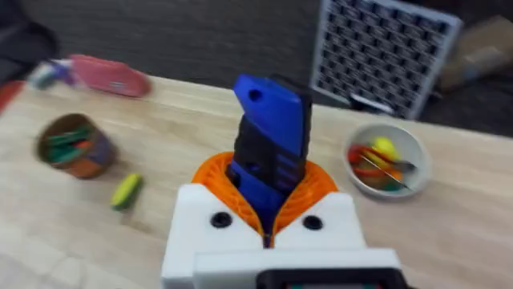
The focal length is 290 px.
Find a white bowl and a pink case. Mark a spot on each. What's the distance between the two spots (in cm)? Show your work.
White bowl: at (409, 145), depth: about 57.6 cm
Pink case: at (107, 75), depth: about 78.8 cm
Difference across the image: about 72.6 cm
Depth difference = 78.8 - 57.6 = 21.2 cm
Total distance = sqrt(difference across the image^2 + depth difference^2) = sqrt(72.6^2 + 21.2^2) = 75.6 cm
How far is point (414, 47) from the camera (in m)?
1.40
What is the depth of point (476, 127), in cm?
167.3
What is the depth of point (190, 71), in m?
2.19
